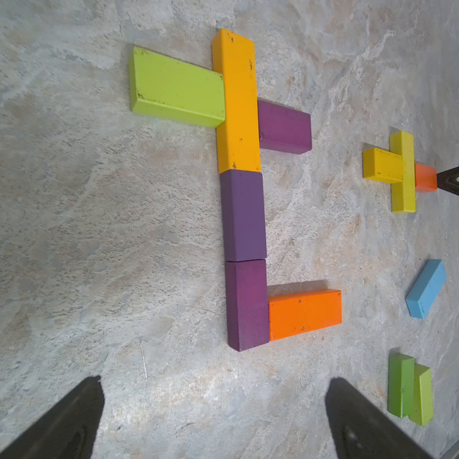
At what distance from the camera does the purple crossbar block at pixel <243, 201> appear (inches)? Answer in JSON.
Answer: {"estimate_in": 7.0}
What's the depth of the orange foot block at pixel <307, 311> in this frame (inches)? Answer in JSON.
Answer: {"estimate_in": 8.2}
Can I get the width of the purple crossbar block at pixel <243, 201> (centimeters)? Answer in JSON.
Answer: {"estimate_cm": 3.1}
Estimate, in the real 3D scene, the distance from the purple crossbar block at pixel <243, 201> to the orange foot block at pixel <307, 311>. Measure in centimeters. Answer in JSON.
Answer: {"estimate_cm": 10.1}
